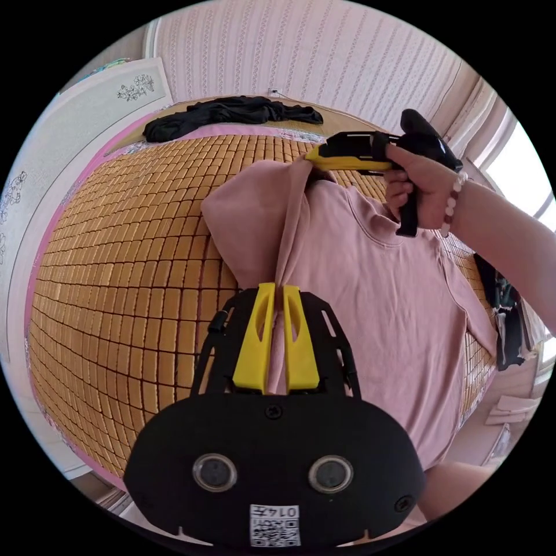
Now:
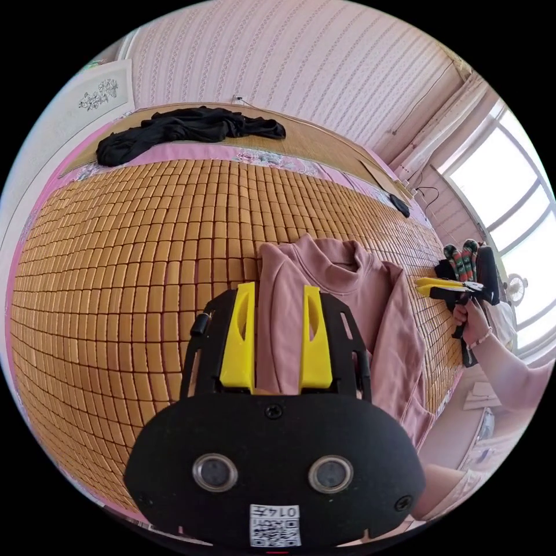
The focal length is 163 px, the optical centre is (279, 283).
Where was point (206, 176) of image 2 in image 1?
[253, 146]
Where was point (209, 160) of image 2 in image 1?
[255, 135]
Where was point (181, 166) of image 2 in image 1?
[229, 139]
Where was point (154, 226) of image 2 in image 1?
[207, 176]
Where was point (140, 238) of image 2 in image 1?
[194, 184]
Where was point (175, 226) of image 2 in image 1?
[227, 176]
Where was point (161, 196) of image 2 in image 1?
[214, 158]
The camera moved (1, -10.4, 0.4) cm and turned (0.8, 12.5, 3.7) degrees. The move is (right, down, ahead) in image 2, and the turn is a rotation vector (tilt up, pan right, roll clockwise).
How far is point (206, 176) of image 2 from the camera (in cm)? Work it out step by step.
In image 1: (253, 146)
Lens distortion: too large to triangulate
Depth: about 33.3 cm
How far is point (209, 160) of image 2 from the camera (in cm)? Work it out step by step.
In image 1: (255, 135)
Lens distortion: too large to triangulate
Depth: about 36.3 cm
